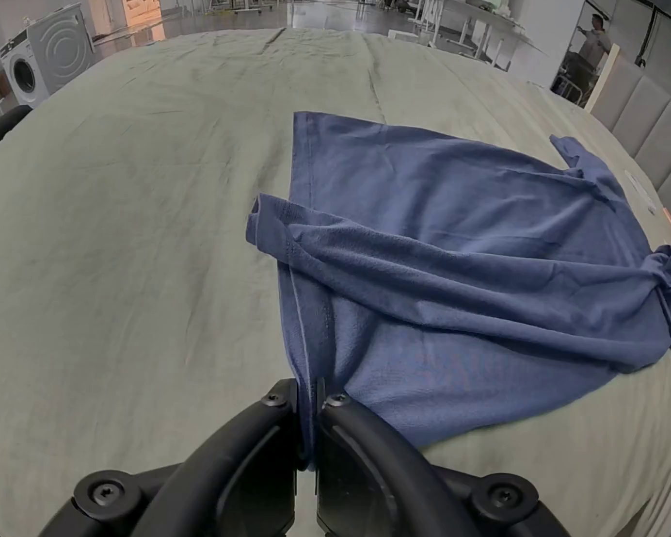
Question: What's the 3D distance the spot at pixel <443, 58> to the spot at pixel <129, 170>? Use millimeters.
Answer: 797 millimeters.

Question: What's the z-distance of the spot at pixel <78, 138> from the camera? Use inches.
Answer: 10.1 inches.

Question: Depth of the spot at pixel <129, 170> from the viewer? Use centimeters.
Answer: 22.3 centimeters.

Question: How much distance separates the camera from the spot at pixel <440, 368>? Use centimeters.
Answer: 15.1 centimeters.

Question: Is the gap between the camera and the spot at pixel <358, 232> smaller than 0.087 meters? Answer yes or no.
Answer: No.

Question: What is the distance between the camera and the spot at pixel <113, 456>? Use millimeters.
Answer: 101 millimeters.

